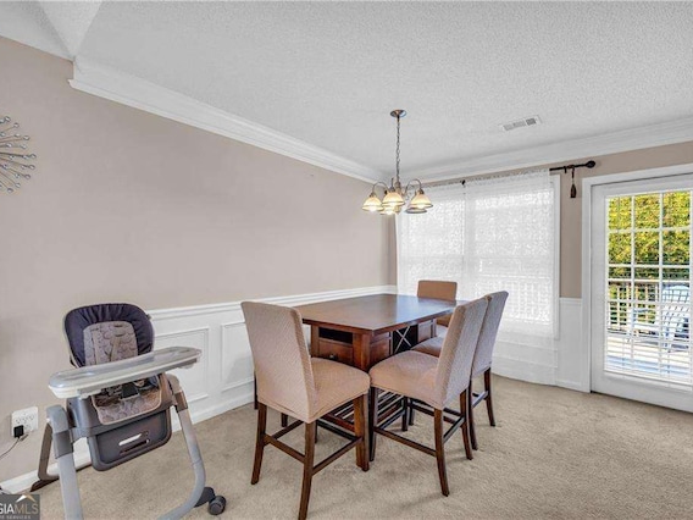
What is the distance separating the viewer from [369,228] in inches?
174

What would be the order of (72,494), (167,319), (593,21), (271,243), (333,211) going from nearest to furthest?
(72,494) → (593,21) → (167,319) → (271,243) → (333,211)

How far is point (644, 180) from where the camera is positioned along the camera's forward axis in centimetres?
299

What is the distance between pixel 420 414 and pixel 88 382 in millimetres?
2271

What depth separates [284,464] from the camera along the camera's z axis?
2.06 metres

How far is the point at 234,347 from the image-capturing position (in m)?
2.86

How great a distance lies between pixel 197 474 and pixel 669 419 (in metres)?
3.46

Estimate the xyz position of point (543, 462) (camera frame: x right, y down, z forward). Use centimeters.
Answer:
(123, 126, 208)

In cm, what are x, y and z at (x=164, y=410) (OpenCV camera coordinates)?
(-86, 71, 162)

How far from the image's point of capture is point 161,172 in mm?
2420

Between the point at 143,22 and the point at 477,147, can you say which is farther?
the point at 477,147

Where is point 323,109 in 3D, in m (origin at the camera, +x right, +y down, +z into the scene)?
(-0.17, -1.17, 2.62)

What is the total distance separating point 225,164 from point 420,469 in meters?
2.62

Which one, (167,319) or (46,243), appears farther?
(167,319)

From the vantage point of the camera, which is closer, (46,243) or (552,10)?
(552,10)

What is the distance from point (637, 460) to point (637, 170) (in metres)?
2.38

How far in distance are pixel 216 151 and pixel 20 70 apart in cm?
115

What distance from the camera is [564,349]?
10.9ft

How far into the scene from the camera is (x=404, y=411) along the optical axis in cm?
245

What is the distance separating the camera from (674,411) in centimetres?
277

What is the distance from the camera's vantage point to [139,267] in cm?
230

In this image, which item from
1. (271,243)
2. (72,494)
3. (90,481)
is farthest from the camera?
(271,243)

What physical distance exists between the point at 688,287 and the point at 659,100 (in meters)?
1.56
